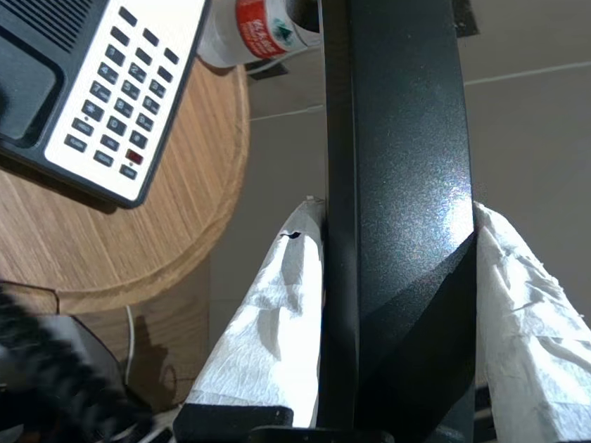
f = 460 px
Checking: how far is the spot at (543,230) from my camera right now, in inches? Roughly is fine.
36 inches
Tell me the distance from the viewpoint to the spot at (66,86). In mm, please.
333 millimeters
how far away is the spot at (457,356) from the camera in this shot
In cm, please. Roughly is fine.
9 centimeters
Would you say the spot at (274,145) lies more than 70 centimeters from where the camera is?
Yes
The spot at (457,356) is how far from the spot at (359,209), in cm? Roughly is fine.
4 centimeters
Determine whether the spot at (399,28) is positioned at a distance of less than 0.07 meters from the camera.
No
